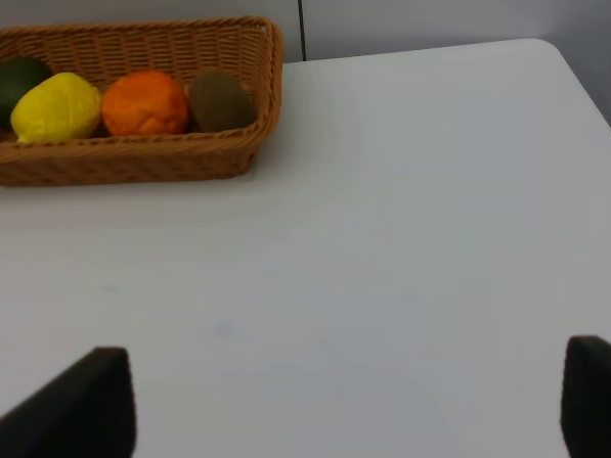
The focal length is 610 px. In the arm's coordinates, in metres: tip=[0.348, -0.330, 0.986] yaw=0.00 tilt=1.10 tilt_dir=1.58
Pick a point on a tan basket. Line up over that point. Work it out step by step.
Tan basket: pixel (133, 157)
Going straight down, the gripper lands: below the picture
Offset right in the picture ≈ -0.167 m
Offset up in the picture ≈ 0.315 m
Picture right, in the arm's axes = (cos(yaw), sin(yaw)) = (cos(0.00), sin(0.00)) = (1.000, 0.000)
Picture up, in the arm's axes = (-sin(yaw), cos(yaw)) = (0.000, 1.000)
Move = offset right · picture right + offset up · picture up = -0.167 · (1.000, 0.000) + 0.315 · (0.000, 1.000) = (-0.167, 0.315) m
Goal = tip + move = (0.348, -0.330) + (-0.167, 0.315) = (0.181, -0.015) m
Length of the move = √((-0.167)² + 0.315²) = 0.357 m
Lined up before the move (within 0.02 m)? 0.357 ≥ 0.02, so no
